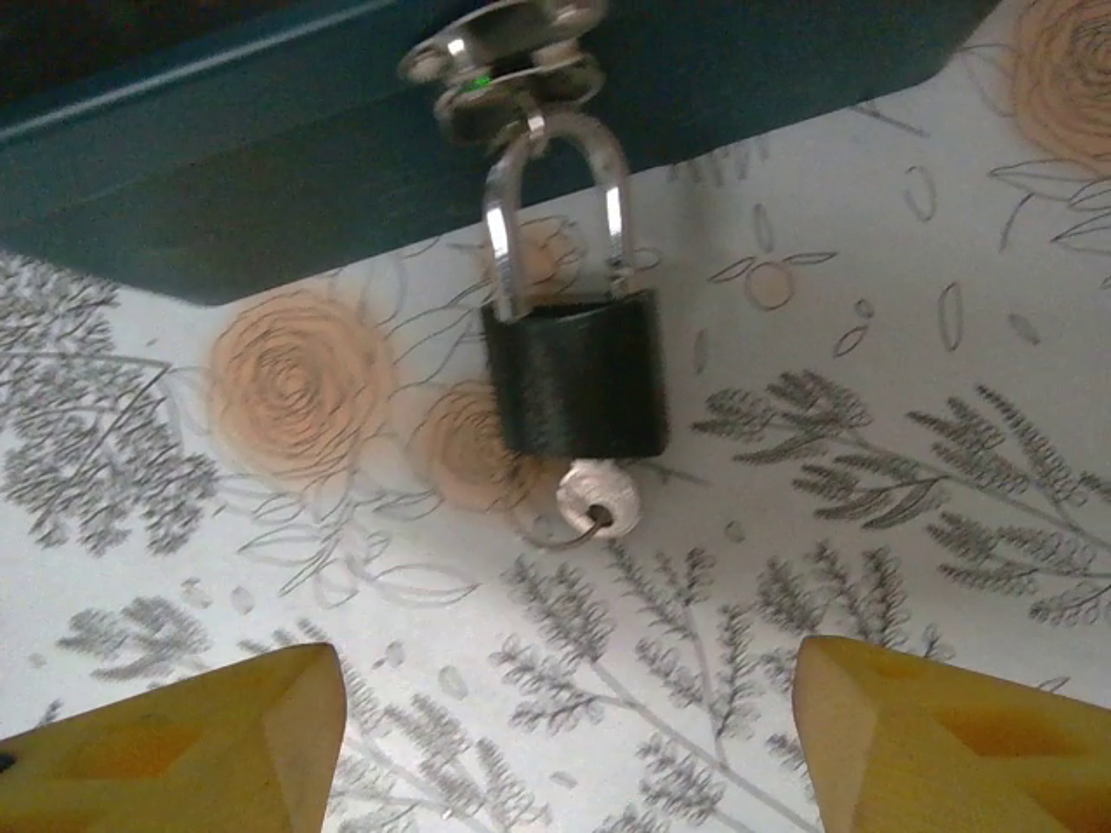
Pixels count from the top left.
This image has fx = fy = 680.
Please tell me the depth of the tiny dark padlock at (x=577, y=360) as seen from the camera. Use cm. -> 11.2
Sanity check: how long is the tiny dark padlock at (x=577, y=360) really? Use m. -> 0.055
